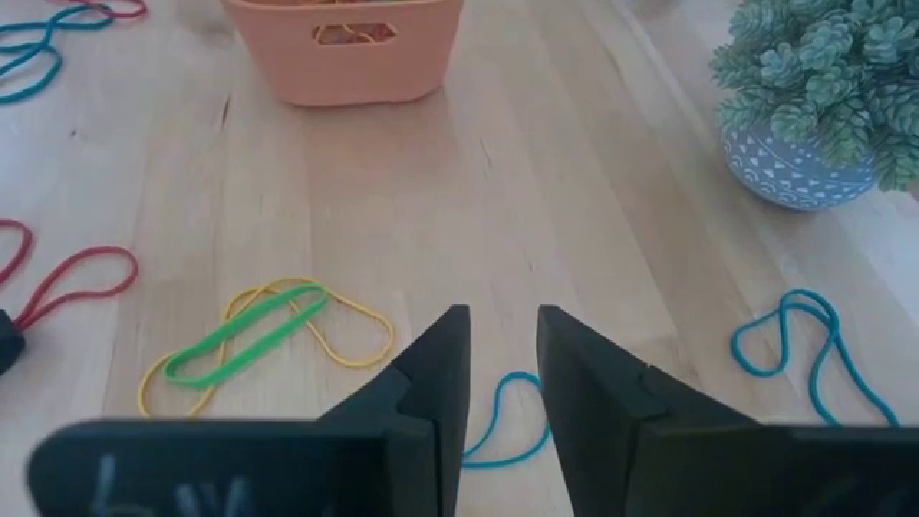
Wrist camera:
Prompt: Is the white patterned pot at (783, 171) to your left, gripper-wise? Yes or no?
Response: No.

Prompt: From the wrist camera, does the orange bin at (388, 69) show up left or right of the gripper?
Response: Left.

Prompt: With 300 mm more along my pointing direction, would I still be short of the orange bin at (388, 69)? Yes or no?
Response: No.

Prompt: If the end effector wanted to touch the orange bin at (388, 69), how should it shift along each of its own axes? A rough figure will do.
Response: 6 cm left, then 6 cm up, then 22 cm forward.

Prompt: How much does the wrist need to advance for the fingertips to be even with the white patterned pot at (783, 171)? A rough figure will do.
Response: Approx. 17 cm.

